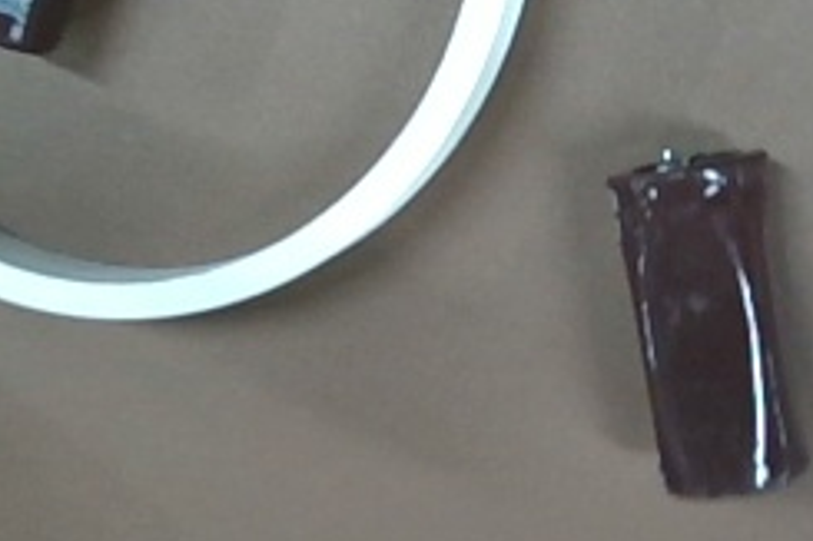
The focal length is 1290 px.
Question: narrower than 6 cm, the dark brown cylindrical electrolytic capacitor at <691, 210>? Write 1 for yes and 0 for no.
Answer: 1

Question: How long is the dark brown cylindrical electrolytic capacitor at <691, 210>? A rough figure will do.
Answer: 6 cm

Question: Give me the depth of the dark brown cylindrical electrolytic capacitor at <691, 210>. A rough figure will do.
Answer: 23 cm

